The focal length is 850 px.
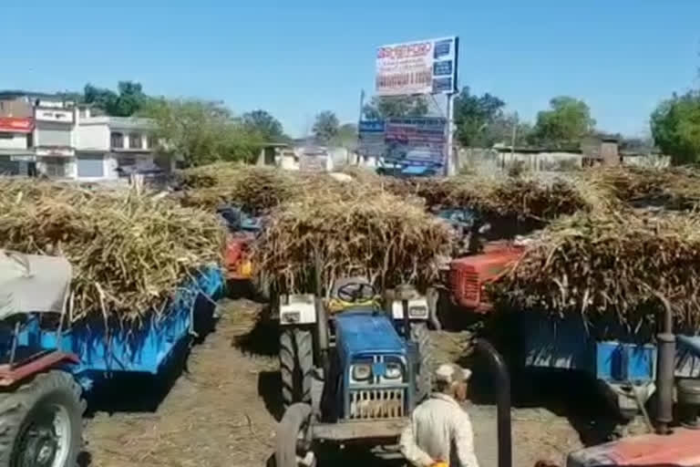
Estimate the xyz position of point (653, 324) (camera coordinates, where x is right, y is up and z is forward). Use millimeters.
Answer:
(2807, -840, 7883)

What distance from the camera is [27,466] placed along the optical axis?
578 cm

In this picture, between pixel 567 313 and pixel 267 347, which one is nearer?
pixel 567 313

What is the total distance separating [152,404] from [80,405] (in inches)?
87.3

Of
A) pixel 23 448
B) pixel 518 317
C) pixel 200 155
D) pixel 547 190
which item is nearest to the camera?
pixel 23 448

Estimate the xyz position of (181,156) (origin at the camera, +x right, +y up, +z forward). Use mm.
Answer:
(-14572, 6674, 73750)

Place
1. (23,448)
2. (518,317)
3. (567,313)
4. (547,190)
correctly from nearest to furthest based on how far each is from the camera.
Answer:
(23,448) < (567,313) < (518,317) < (547,190)

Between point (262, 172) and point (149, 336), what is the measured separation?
13.5 m

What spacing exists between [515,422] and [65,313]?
14.1 feet

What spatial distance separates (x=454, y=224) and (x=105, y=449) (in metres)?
9.76

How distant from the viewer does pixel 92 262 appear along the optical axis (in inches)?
296

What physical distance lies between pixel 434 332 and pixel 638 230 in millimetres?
4683

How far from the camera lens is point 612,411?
26.3 ft

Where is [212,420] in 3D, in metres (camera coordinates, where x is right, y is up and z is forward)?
(-1.33, -1.80, 8.23)

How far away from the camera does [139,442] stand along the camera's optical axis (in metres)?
7.54

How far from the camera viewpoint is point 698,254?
7.75m

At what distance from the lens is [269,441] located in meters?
7.68

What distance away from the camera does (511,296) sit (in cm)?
836

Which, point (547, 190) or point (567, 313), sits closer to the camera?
point (567, 313)

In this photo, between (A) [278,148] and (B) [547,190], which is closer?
(B) [547,190]

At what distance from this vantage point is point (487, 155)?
5394 centimetres

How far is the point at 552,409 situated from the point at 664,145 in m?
57.2

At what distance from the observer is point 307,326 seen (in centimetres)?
814
